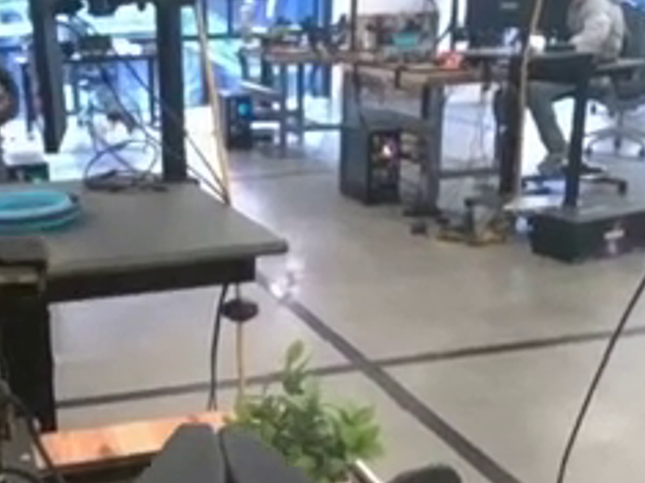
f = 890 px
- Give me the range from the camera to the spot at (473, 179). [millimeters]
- 5284 mm
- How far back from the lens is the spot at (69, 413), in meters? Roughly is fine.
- 2.84 m
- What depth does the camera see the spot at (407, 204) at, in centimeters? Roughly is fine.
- 537 cm
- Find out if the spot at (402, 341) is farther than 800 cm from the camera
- No
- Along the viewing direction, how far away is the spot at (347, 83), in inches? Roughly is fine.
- 227 in
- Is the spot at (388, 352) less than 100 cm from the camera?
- No
